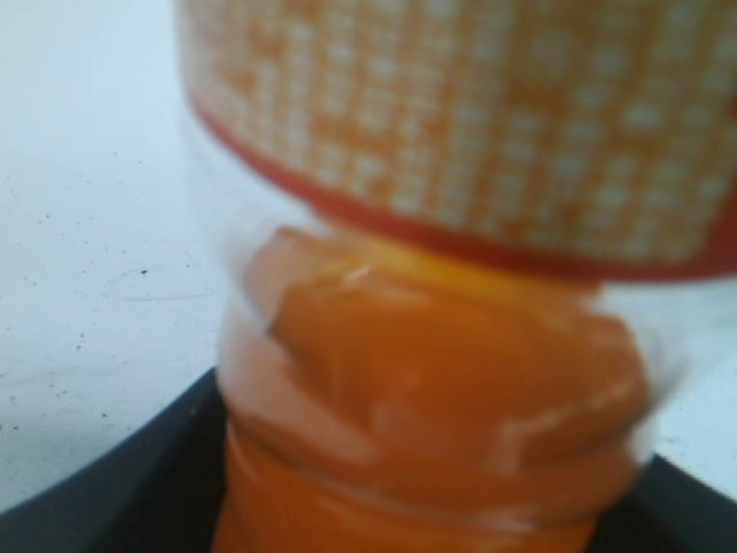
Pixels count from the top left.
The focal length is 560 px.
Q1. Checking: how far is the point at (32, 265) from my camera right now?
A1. approx. 15.3 cm

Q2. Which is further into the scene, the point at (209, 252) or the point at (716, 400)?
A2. the point at (209, 252)

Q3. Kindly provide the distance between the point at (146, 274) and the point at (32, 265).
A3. approx. 3.0 cm

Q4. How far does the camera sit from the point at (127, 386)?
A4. approx. 12.7 cm

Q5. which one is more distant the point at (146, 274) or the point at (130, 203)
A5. the point at (130, 203)

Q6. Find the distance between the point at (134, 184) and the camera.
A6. approx. 18.6 cm

